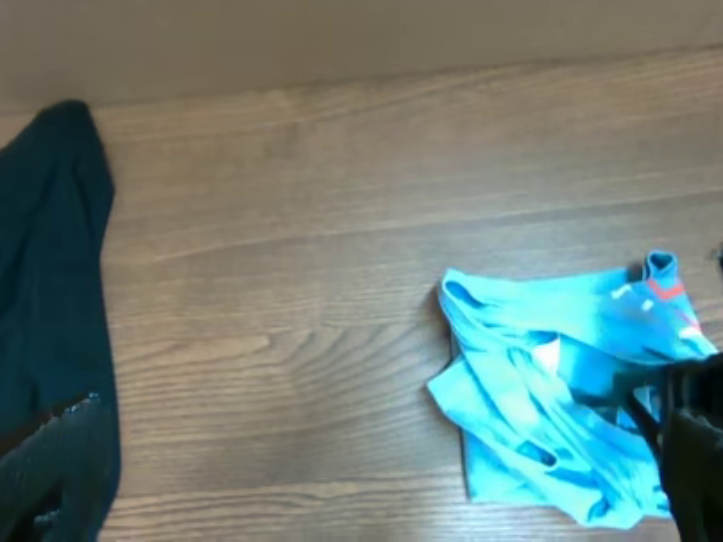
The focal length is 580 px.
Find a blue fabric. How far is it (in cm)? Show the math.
Location: (561, 333)
Endpoints: (556, 505), (582, 276)
Size in pixels = √((582 - 556)² + (505 - 276)²) = 230 px
True size ≈ 18.9 cm
Depth = focal length × true size / size in pixels = 580 × 18.9 / 230 = 47.7 cm
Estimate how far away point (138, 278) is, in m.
0.536
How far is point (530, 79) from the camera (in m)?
0.594
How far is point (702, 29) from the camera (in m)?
0.565
